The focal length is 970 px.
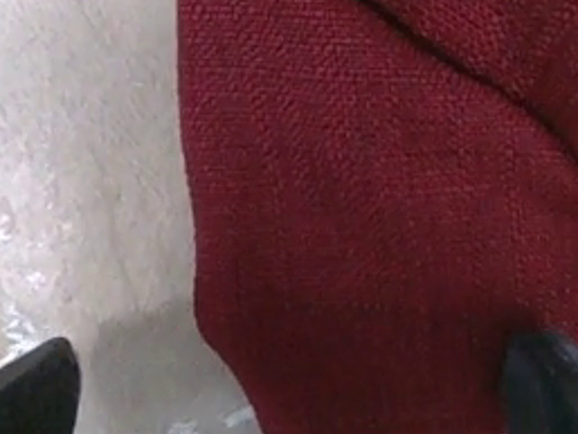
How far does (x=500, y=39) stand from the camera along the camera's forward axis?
0.123 m

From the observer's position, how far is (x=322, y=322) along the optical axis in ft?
0.465

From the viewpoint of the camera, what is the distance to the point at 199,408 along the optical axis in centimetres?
16.2

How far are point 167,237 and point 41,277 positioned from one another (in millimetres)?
21

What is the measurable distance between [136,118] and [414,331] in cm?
5.4

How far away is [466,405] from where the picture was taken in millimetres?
148

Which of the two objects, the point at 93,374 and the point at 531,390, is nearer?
the point at 531,390

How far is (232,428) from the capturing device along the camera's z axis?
163mm

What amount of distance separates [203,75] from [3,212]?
4.5 cm

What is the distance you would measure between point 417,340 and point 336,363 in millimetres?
13

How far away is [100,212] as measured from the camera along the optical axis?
15.5cm

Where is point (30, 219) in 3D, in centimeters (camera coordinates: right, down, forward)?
(-4.0, 0.0, 15.5)

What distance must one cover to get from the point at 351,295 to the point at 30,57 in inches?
2.39

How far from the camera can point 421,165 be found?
13.1 cm

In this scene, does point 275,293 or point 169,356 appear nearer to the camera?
point 275,293

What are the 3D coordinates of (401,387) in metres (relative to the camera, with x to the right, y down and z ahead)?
(0.017, 0.026, 0.147)

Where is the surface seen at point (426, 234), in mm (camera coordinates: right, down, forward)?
(19, 2, 135)

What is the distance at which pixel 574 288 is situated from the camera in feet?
0.454

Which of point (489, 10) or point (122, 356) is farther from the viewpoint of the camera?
point (122, 356)

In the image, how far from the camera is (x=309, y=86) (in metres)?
0.128

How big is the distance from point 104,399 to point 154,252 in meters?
0.027
